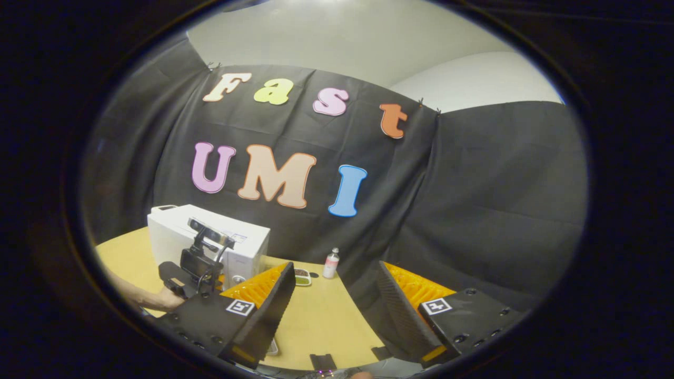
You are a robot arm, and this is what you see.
Please tell me the depth of the small dish located at x=303, y=276 as seen from the camera. Answer in millimeters.
Answer:
about 731 millimeters
Distance of pixel x=335, y=131 from the lens, in millimeters?
Answer:
about 877 millimeters
What's the distance from my viewpoint to pixel x=272, y=240, in millimeters?
Answer:
about 845 millimeters
What's the z-distance of pixel x=427, y=115 from the camera, in millimeters?
Answer:
about 931 millimeters
How far do you reckon the small dish located at x=303, y=276 is from pixel x=272, y=240, in millimeters?
Answer:
about 278 millimeters
How far are pixel x=335, y=131 and pixel x=427, y=115 from each other, in millimeters?
Answer:
about 681 millimeters
Tell me by how much pixel x=418, y=86 is farther from the camera than pixel x=270, y=132. Answer in millimeters.
Answer:
about 553 millimeters
